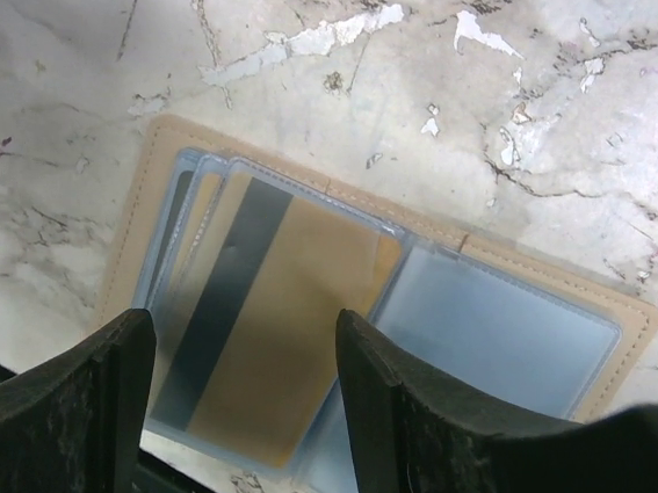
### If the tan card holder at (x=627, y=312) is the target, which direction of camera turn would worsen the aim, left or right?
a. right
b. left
b. left

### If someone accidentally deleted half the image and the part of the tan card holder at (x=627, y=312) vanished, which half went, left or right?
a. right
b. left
a. right

